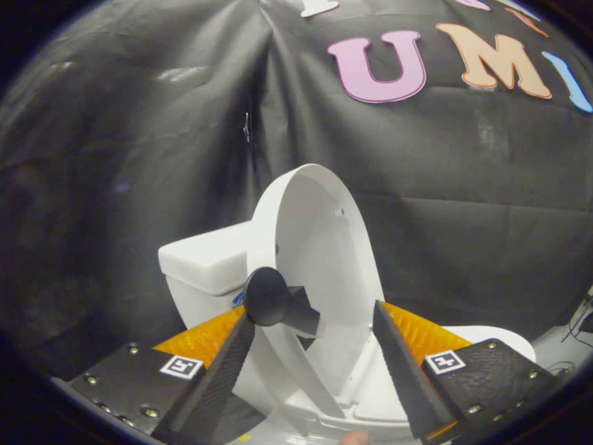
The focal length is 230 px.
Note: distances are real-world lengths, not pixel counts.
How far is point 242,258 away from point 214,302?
5.5cm

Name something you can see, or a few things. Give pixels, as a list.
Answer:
- raised toilet lid [316,240]

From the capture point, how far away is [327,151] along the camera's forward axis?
69.7 cm

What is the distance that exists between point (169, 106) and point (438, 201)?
76.8 centimetres

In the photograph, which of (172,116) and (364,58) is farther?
(364,58)

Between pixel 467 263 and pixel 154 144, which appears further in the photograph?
pixel 467 263

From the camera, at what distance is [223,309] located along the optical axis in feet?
0.606

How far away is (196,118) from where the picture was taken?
49.8 cm

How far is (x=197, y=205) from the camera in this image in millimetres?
511

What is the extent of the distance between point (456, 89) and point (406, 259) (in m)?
0.608

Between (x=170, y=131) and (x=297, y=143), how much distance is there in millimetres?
401

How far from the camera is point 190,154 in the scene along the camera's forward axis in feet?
1.614

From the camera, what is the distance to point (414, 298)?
61.5 cm

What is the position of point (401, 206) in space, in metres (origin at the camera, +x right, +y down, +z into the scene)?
(0.294, -0.050, 0.603)

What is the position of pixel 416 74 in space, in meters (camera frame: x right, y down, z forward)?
(0.347, -0.512, 0.484)

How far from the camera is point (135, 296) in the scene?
0.388 metres

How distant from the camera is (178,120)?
1.538 feet

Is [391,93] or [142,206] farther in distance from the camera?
[391,93]
